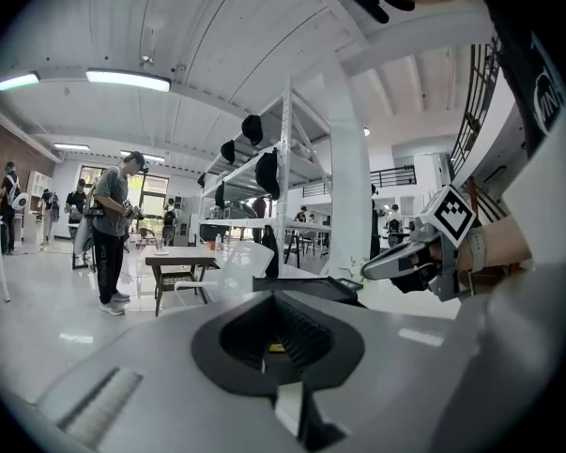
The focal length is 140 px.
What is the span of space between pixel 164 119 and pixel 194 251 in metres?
2.80

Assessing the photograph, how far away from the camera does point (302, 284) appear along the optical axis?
0.39m

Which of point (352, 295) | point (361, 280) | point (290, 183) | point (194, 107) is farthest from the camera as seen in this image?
point (194, 107)

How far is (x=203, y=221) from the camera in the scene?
186.2cm

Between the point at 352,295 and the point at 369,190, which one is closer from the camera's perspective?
the point at 352,295

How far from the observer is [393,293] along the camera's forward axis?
18.80 inches

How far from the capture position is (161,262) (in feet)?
3.23

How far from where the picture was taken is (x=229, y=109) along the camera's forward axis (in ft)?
5.87

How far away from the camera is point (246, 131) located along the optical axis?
2.837 ft

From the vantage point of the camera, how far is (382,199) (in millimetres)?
5716

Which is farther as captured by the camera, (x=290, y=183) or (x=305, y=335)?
(x=290, y=183)

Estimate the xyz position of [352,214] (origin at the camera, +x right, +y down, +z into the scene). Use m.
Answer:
(0.441, -0.076, 0.854)

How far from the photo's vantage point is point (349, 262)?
2.757 feet

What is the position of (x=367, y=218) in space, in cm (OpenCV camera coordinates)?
(56.8, -5.4, 88.2)

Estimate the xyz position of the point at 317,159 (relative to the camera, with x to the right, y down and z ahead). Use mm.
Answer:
(243, -459, 913)

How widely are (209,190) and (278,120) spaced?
4.151ft

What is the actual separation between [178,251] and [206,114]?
2.47 meters

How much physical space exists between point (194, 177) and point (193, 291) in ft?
14.17

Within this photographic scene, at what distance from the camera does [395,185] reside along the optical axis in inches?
208.94

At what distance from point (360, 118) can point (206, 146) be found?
3.66 metres

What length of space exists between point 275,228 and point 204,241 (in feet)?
6.49

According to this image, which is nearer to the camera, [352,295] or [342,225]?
[352,295]

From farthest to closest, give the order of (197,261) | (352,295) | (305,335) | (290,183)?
(290,183), (197,261), (352,295), (305,335)
